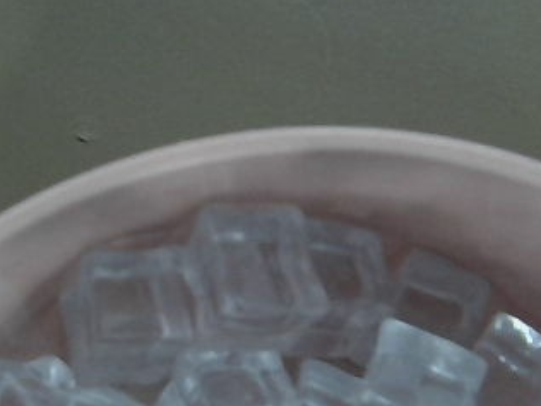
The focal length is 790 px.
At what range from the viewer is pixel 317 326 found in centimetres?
16.3

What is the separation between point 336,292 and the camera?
165 mm

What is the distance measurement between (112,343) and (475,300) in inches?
3.07

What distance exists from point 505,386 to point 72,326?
3.59 inches

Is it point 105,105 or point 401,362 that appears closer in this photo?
point 401,362

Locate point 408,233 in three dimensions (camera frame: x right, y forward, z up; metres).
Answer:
(0.028, 0.166, -0.007)

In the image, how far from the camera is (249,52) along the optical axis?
21.9 centimetres

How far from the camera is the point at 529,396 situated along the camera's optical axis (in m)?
0.165

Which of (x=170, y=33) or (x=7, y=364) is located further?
(x=170, y=33)

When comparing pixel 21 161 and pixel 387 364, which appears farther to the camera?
pixel 21 161

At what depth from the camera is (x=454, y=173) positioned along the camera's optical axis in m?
0.129

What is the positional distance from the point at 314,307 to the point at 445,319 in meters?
0.031

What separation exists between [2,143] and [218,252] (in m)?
0.089

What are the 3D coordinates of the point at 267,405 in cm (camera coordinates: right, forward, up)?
(0.0, 16.0, -4.2)

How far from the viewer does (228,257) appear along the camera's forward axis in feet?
0.519

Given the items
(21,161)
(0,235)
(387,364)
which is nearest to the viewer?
(0,235)

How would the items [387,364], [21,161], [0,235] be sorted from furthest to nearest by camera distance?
[21,161]
[387,364]
[0,235]

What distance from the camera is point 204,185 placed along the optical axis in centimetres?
13.9

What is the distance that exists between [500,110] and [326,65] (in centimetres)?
4.9

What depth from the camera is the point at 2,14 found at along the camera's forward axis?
0.707 ft

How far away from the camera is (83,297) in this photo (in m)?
0.158

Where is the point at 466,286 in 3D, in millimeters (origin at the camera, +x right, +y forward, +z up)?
(42, 173, -18)

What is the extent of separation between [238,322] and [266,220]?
0.022 meters
